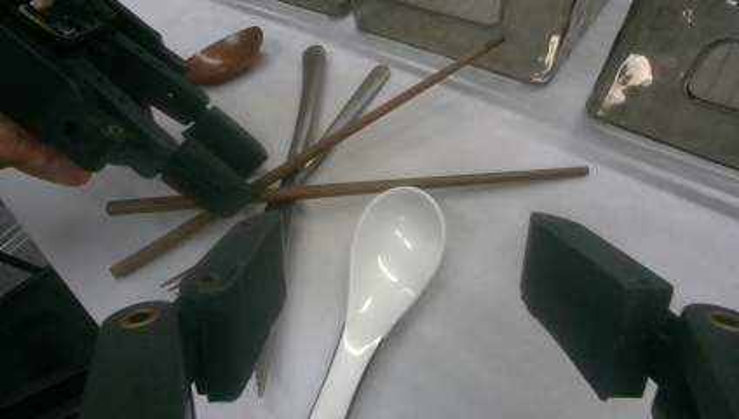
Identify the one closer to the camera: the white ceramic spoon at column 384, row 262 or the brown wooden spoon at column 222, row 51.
The white ceramic spoon.

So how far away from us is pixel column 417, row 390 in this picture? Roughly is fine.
15 cm.

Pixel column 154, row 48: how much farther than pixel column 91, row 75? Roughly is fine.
5 cm.

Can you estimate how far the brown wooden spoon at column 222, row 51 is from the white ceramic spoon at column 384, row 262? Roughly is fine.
21 cm.

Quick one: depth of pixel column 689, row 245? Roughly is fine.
17 cm.

